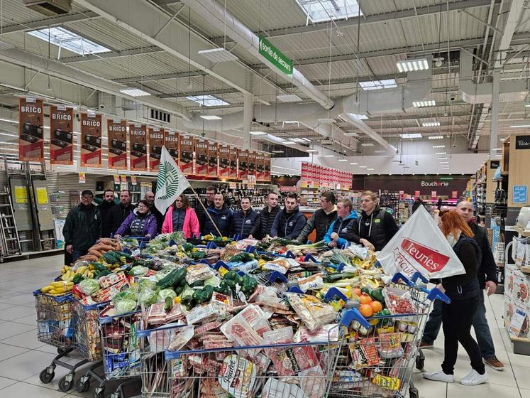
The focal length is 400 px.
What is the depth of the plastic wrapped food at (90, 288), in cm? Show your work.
Opposite edges: (77, 286), (99, 286)
True size ≈ 17.3 cm
Apparent size = 99 − 77 = 22 px
Depth = focal length × true size ÷ apparent size = 400 × 17.3 ÷ 22 = 314.5 cm
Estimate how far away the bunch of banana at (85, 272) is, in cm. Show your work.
Opposite edges: (77, 271), (94, 271)
True size ≈ 16.1 cm
Apparent size = 94 − 77 = 17 px
Depth = focal length × true size ÷ apparent size = 400 × 16.1 ÷ 17 = 378.8 cm
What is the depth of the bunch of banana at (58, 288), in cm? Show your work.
Opposite edges: (40, 289), (72, 287)
True size ≈ 28.9 cm
Apparent size = √((72 − 40)² + (289 − 287)²) = 32 px
Depth = focal length × true size ÷ apparent size = 400 × 28.9 ÷ 32 = 361.2 cm
